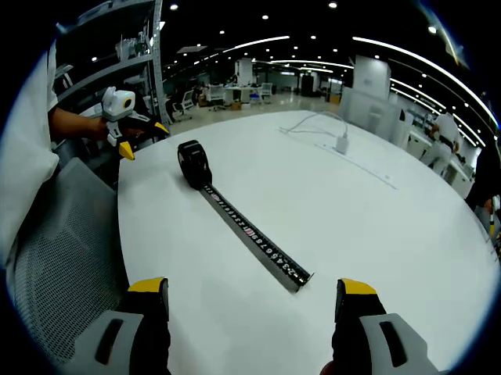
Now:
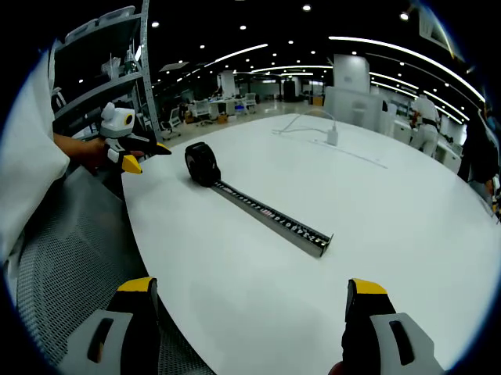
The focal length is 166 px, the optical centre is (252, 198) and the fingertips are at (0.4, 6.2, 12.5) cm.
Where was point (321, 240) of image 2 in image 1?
[300, 276]
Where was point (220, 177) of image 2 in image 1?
[211, 180]
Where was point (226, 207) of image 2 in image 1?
[211, 216]
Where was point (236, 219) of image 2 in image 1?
[219, 231]
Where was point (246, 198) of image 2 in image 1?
[232, 211]
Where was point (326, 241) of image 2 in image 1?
[305, 277]
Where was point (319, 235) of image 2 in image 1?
[300, 269]
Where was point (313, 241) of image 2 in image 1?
[291, 275]
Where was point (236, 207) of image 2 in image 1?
[221, 218]
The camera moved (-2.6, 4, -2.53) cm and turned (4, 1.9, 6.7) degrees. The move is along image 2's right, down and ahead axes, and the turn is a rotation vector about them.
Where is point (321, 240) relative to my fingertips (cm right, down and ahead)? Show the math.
Same point in image 1: (300, 276)
Lens distortion: significant, but it mostly cancels in the depth
With the camera's turn undone = (300, 276) rotated by (-4, -1.9, -6.7) degrees = (305, 284)
Disparity in y = 284 − 240 = 44 px
Pixels from centre = 284 − 198 = 86 px
Depth = (focal length × move down − pixels from centre × move ahead) ÷ disparity = (166 × 4 − 86 × (-2.53)) ÷ 44 = (664 − (-217.58)) ÷ 44 = 881.58 ÷ 44 = 20.0 cm
Right of the camera ≈ 9.0 cm
Down from the camera ≈ 5.6 cm
From the fingertips = (right, down, depth) − fingertips = (9.0, 5.6, 20.0) − (0.4, 6.2, 12.5) = (8.6, -0.6, 7.5) cm
Between the fingers? no
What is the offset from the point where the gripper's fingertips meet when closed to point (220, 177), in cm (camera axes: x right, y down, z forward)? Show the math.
Same point in image 1: (211, 180)
Lens distortion: small
With the camera's turn undone = (211, 180) rotated by (-4, -1.9, -6.7) degrees = (204, 197)
Disparity in y = 197 − 177 = 20 px
Pixels from centre = 197 − 198 = -1 px
Depth = (focal length × move down − pixels from centre × move ahead) ÷ disparity = (166 × 4 − (-1) × (-2.53)) ÷ 20 = (664 − 2.53) ÷ 20 = 661.47 ÷ 20 = 33.1 cm
Right of the camera = (x − centre x) × depth ÷ focal length = (220 − 252) × 33.1 ÷ 166 = -6.4 cm
Down from the camera = (y − centre y) × depth ÷ focal length = (177 − 198) × 33.1 ÷ 166 = -4.2 cm
From the fingertips = (right, down, depth) − fingertips = (-6.4, -4.2, 33.1) − (0.4, 6.2, 12.5) = (-6.8, -10.4, 20.6) cm
Between the fingers? no
